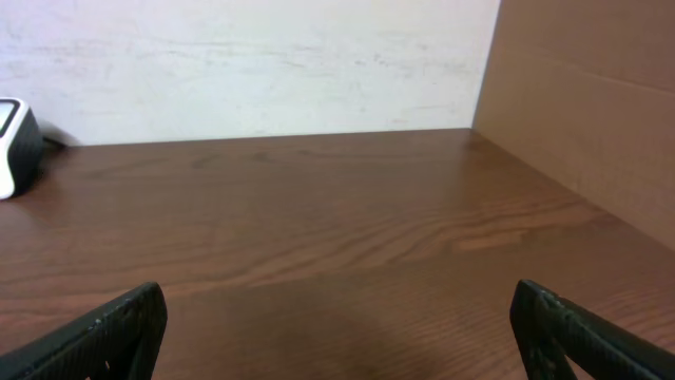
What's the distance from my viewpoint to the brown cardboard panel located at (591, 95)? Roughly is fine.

45 centimeters

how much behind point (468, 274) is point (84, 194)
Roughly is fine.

8 centimeters

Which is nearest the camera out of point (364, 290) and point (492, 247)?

point (364, 290)

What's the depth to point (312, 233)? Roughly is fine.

37 centimeters

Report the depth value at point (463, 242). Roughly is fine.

37 centimeters

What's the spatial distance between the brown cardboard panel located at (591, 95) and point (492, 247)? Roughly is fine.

26 centimeters

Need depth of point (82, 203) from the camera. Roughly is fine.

40 centimeters

